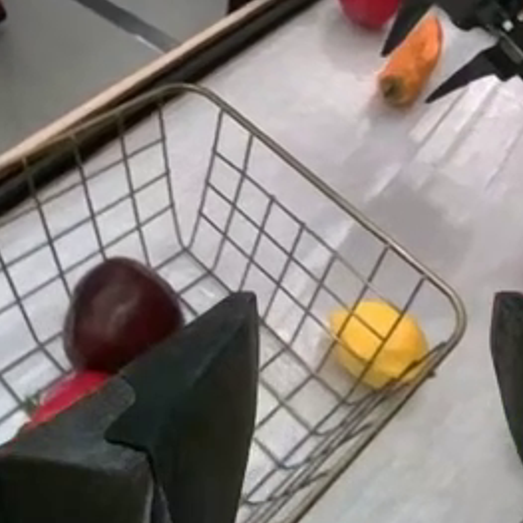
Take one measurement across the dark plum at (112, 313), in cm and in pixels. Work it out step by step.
Physical size: about 6.5 cm
Edges: (63, 346), (163, 280)
Apparent size = sqrt((163 - 63)^2 + (346 - 280)^2) = 120 px
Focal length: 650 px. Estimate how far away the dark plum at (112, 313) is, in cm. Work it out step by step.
Distance from the camera = focal length * physical size / apparent size = 650 * 6.5 / 120 = 35.2 cm
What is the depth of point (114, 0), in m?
2.126
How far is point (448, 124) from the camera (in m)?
0.612
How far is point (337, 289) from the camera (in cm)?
47.1
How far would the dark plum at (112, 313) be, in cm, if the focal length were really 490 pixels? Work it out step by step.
Distance from the camera = focal length * physical size / apparent size = 490 * 6.5 / 120 = 26.5 cm
